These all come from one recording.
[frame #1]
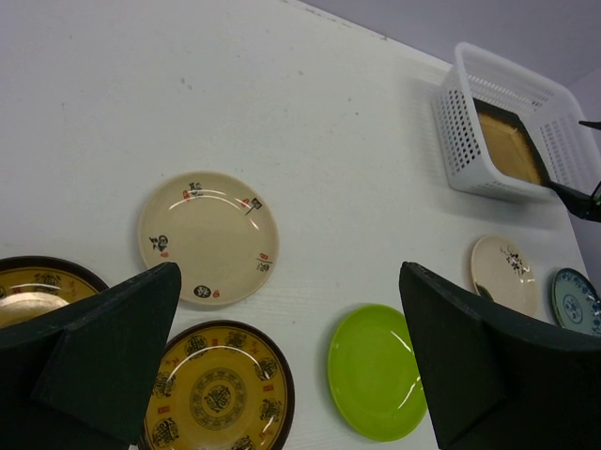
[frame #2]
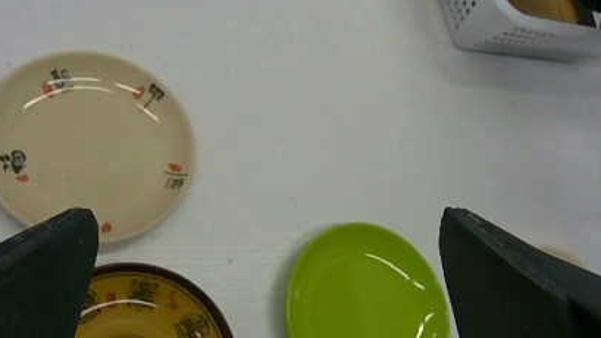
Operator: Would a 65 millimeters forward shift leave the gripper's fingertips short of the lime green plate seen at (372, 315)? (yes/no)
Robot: yes
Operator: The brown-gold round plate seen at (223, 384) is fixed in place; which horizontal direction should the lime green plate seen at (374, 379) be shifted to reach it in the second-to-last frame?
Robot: left
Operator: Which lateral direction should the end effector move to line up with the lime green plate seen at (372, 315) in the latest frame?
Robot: right
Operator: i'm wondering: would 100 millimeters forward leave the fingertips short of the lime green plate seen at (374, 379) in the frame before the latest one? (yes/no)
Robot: no
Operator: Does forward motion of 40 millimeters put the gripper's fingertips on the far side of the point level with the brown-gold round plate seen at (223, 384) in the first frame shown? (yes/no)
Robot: yes
